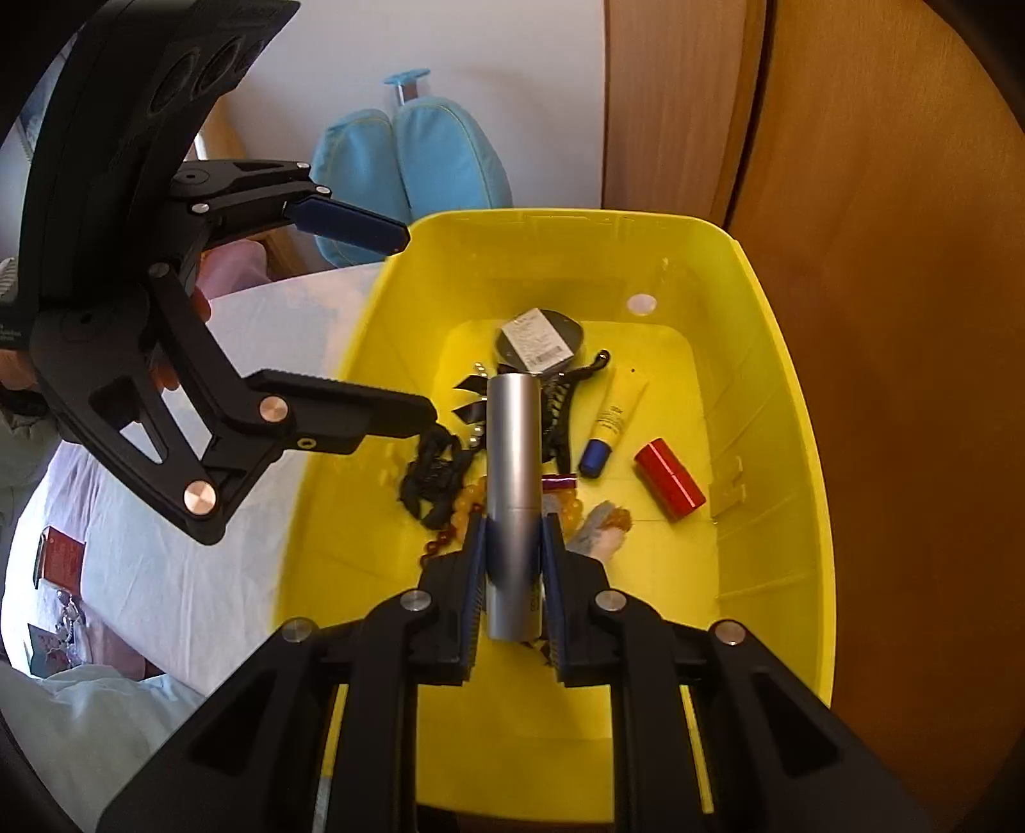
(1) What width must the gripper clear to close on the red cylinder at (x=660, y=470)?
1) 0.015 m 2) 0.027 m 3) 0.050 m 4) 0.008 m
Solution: 2
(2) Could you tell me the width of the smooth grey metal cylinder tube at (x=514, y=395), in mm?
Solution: 16 mm
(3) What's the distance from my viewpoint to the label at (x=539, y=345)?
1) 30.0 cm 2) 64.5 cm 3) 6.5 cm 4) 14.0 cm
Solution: 1
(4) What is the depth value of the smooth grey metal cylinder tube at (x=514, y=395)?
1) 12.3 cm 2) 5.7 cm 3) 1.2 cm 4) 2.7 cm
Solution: 1
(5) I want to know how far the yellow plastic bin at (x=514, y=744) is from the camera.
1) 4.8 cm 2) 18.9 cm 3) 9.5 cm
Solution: 2
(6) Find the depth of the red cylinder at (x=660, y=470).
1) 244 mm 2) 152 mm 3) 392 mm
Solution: 1
